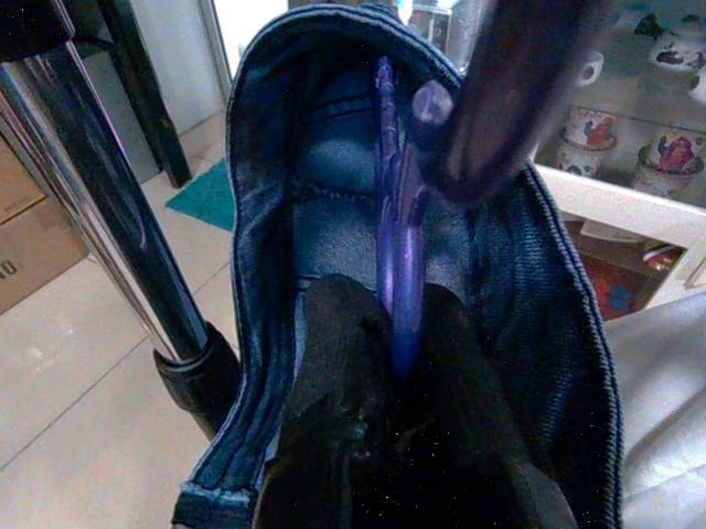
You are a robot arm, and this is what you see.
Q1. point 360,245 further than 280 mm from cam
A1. No

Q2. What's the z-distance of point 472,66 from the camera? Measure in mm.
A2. ~61 mm

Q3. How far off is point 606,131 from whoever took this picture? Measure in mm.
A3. ~609 mm

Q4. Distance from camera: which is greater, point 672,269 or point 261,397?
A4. Point 672,269

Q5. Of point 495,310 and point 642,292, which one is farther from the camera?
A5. Point 642,292

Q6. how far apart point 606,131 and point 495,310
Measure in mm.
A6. ~619 mm

